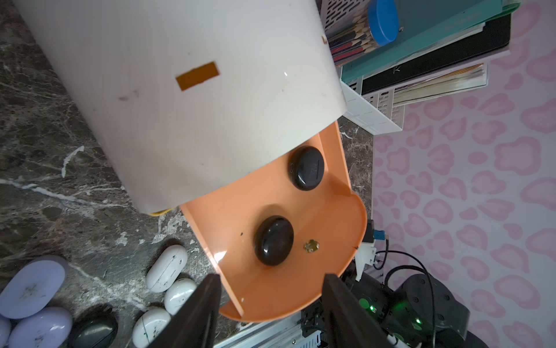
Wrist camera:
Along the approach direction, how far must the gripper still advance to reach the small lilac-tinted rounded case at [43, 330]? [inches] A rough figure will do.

2

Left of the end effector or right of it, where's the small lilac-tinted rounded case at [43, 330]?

left

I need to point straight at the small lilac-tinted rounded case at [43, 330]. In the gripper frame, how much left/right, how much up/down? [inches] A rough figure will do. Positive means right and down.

[-10, 6]

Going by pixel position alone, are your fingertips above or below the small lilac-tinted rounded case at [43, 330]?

above

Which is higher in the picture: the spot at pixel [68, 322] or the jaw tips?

the jaw tips

